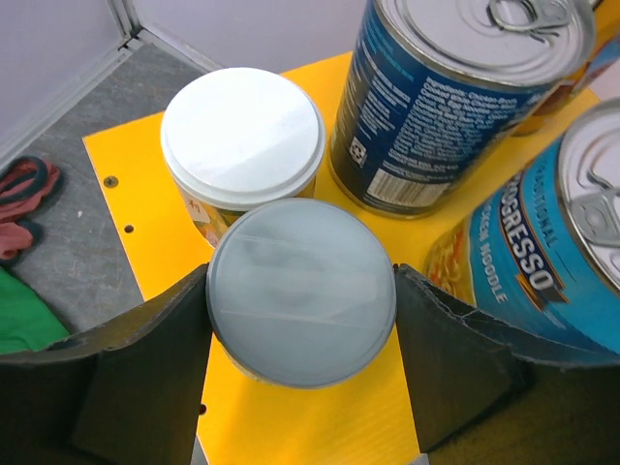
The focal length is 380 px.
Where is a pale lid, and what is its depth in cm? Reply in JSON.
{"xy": [302, 288], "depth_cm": 13.0}
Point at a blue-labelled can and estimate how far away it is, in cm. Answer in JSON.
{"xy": [447, 73], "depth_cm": 12.7}
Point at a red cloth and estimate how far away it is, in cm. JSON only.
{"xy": [15, 237], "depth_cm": 51.2}
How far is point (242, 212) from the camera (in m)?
0.148
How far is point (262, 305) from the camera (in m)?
0.127
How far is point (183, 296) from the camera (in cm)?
10.9
